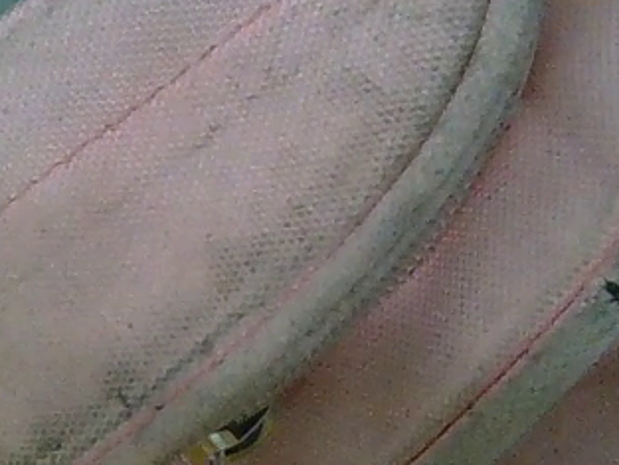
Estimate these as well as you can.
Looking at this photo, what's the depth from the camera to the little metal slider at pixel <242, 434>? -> 9.3 centimeters.
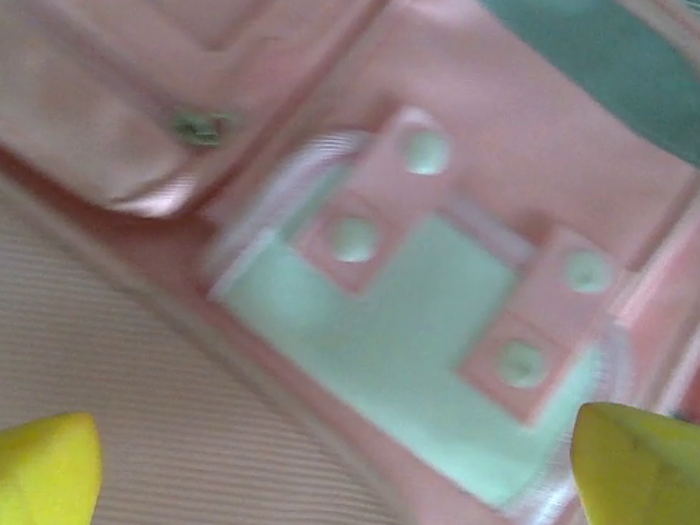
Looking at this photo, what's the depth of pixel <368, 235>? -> 15.8 centimeters.
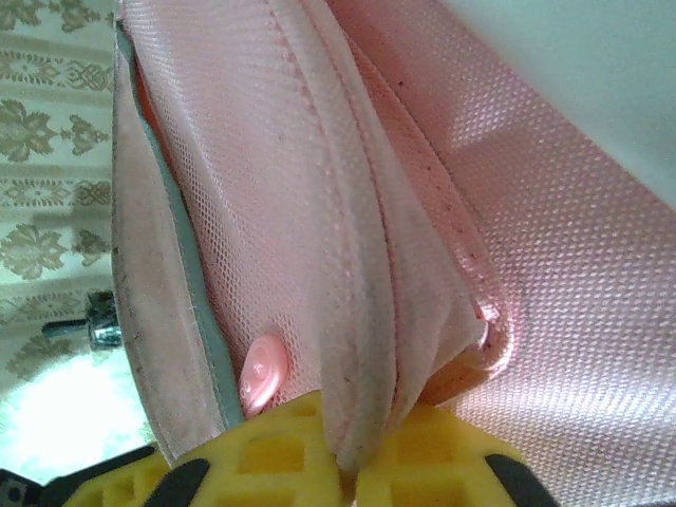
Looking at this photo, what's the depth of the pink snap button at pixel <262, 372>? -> 10.4 centimeters.
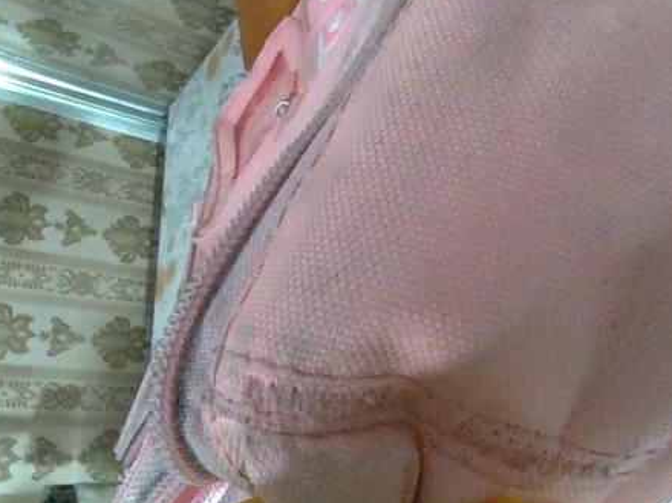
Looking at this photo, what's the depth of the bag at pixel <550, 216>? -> 6.6 centimeters.
